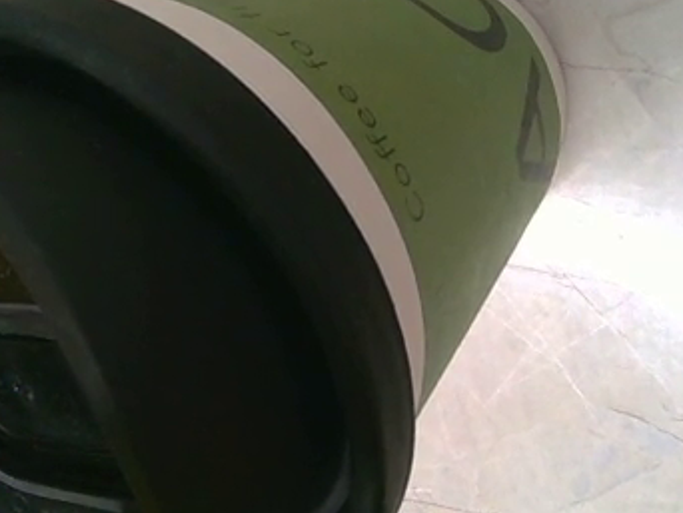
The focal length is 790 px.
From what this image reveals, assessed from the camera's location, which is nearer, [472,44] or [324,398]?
[324,398]

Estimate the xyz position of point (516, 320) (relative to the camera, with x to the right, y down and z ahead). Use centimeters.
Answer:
(4.3, 1.6, 19.8)

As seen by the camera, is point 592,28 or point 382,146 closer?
point 382,146

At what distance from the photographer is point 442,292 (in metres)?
0.10

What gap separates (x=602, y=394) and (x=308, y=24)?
131mm

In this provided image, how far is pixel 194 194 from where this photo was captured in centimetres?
7.6

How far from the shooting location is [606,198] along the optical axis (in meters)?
0.17

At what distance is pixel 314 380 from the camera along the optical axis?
0.263 ft

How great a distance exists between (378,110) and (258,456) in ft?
0.14

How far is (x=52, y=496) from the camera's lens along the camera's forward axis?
10.0cm

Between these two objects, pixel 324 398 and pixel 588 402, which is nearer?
pixel 324 398

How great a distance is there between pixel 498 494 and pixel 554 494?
1.6cm

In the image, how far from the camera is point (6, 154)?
7.2 cm

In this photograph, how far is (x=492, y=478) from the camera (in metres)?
0.22

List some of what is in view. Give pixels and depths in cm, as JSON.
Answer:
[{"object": "black plastic lid", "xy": [140, 282], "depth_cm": 7.1}]

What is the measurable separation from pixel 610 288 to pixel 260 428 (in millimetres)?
126

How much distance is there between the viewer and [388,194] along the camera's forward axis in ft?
0.29

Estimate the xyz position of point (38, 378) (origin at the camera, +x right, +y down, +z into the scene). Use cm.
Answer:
(-3.9, 1.6, 9.7)
